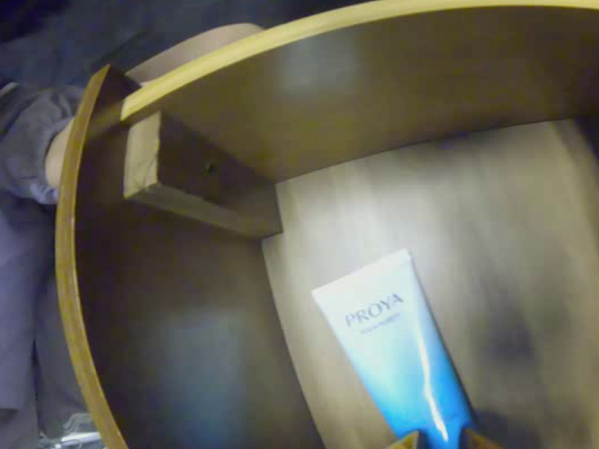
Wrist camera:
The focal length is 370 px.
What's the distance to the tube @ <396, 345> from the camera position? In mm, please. 150 mm, roughly.
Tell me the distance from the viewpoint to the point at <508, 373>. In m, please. It's 0.141 m away.
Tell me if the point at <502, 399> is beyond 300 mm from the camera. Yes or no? No.
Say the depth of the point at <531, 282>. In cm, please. About 14.8 cm from the camera.
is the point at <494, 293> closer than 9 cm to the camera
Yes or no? No.
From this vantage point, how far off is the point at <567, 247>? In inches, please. 5.7 in, roughly.
